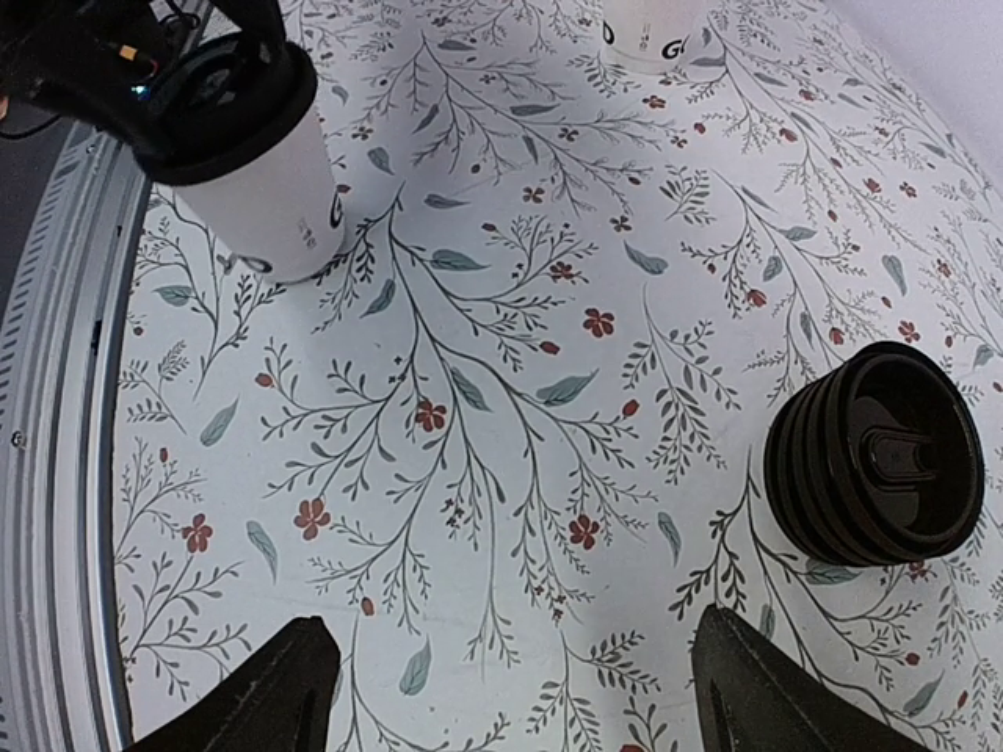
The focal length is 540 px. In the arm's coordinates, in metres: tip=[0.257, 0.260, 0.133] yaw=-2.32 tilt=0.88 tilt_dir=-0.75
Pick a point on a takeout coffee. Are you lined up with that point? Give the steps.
Takeout coffee: pixel (268, 195)
Going straight down, the gripper lands at: (511, 625)
Offset right in the image ~ -0.102 m
Offset up in the image ~ 0.170 m
Image right, in the arm's axes = (cos(yaw), sin(yaw)) = (cos(-2.32), sin(-2.32)) = (-0.681, -0.732)
Image up, in the arm's axes = (-sin(yaw), cos(yaw)) = (0.732, -0.681)
Move = offset right * image right + offset up * image up = -0.102 * (-0.681, -0.732) + 0.170 * (0.732, -0.681) = (0.194, -0.041) m
Goal = tip + move = (0.257, 0.260) + (0.194, -0.041) = (0.451, 0.219) m
Distance to move = sqrt(0.194**2 + (-0.041)**2) = 0.198 m
Lined up (within 0.02 m)? 0.198 >= 0.02, so no
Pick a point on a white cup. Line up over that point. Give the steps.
White cup: pixel (657, 28)
Going straight down, the gripper lands at: (511, 625)
Offset right in the image ~ 0.114 m
Offset up in the image ~ 0.364 m
Image right, in the arm's axes = (cos(yaw), sin(yaw)) = (cos(-2.32), sin(-2.32)) = (-0.681, -0.732)
Image up, in the arm's axes = (-sin(yaw), cos(yaw)) = (0.732, -0.681)
Move = offset right * image right + offset up * image up = 0.114 * (-0.681, -0.732) + 0.364 * (0.732, -0.681) = (0.189, -0.331) m
Goal = tip + move = (0.257, 0.260) + (0.189, -0.331) = (0.446, -0.071) m
Distance to move = sqrt(0.189**2 + (-0.331)**2) = 0.381 m
Lined up already (within 0.02 m)? 0.381 >= 0.02, so no
